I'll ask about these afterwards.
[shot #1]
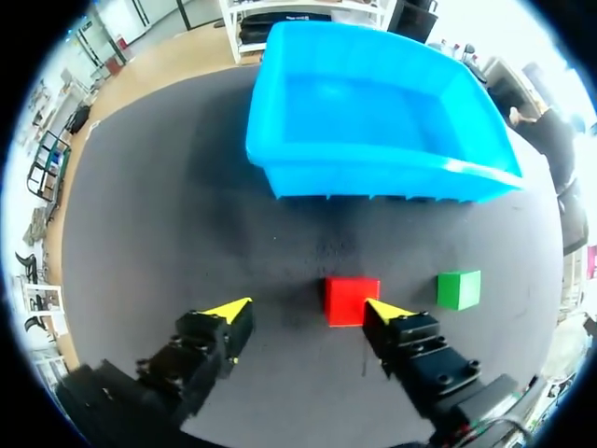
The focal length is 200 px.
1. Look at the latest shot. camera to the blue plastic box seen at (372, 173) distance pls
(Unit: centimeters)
~10.3 cm
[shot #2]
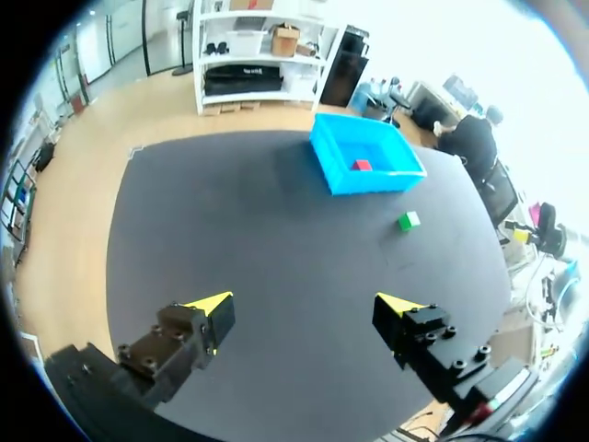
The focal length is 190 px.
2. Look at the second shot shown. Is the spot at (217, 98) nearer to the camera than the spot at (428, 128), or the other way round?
the spot at (217, 98)
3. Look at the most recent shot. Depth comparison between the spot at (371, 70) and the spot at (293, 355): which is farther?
the spot at (371, 70)
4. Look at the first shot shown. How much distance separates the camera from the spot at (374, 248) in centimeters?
~14.3 cm
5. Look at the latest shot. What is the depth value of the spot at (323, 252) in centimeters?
~30.3 cm
